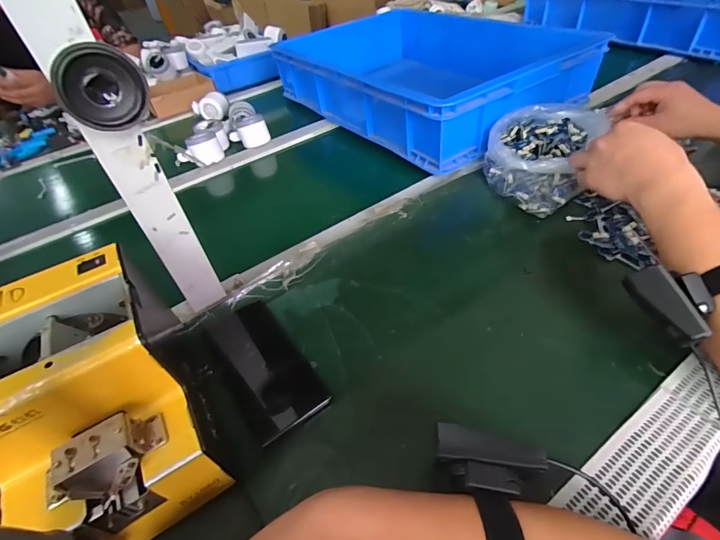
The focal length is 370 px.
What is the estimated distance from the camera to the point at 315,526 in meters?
0.208

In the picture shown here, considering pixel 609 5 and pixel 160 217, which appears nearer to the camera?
pixel 160 217

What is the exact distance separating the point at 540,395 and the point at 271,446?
248 millimetres

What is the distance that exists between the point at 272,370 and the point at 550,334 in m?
0.425

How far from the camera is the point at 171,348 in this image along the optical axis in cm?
29.0

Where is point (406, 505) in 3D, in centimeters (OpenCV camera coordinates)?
(2.9, 14.6, 22.7)

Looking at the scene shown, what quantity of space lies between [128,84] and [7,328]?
0.211 meters

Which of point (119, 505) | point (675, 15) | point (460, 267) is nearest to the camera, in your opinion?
point (119, 505)

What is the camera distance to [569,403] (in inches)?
12.92

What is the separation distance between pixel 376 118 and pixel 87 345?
0.583 meters

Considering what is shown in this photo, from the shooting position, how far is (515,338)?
1.254 feet

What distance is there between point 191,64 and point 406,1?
2.981 feet

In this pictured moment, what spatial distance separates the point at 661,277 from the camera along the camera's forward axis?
1.062ft

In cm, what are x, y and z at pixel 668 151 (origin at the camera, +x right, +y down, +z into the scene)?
(30.8, -11.8, 36.5)

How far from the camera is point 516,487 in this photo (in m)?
0.227

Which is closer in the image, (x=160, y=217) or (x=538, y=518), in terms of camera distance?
(x=538, y=518)

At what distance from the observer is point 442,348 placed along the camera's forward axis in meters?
0.385

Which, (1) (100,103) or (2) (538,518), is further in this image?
(1) (100,103)

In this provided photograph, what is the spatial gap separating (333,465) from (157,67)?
107.2 cm

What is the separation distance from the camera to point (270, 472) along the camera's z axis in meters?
0.308

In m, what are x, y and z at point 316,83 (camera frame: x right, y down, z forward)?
(-0.094, -0.399, 0.784)

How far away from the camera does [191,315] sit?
434 mm

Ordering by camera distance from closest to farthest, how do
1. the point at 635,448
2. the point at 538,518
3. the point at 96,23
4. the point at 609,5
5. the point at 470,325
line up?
the point at 538,518
the point at 635,448
the point at 470,325
the point at 609,5
the point at 96,23
